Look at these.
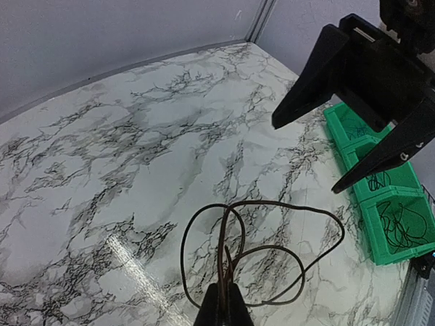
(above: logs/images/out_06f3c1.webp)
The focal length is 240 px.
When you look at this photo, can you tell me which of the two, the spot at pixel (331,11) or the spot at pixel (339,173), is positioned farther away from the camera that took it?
The spot at pixel (331,11).
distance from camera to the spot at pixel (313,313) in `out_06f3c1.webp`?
About 27.9 cm.
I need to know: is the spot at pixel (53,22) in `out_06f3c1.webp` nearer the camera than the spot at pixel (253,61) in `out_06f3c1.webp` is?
Yep.
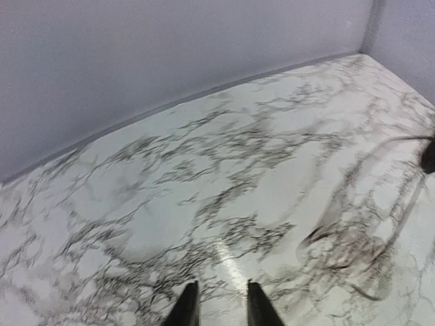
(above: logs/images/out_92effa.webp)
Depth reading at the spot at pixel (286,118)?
About 44.6 cm.
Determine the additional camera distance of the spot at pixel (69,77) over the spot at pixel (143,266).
About 6.7 cm.
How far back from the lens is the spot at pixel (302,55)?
About 57.8 cm.
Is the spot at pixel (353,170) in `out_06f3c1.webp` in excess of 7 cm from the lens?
Yep.
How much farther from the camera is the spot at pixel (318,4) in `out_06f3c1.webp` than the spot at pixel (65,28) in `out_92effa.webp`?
25.6 cm.
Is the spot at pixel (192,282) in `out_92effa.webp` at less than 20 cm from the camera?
Nope.
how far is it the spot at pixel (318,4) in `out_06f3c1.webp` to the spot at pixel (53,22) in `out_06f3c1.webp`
About 65.2 cm.
